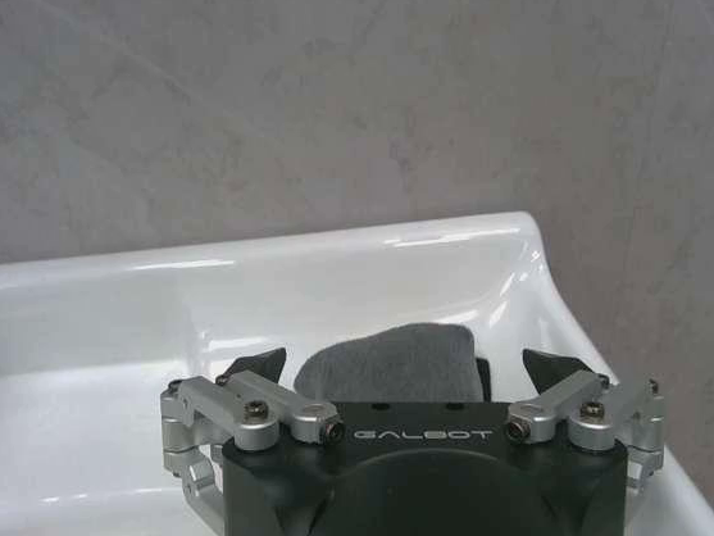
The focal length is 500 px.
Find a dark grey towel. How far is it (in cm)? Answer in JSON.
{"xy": [417, 362], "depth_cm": 23.8}
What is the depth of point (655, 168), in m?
0.33
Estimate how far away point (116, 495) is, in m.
0.26
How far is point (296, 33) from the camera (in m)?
0.27
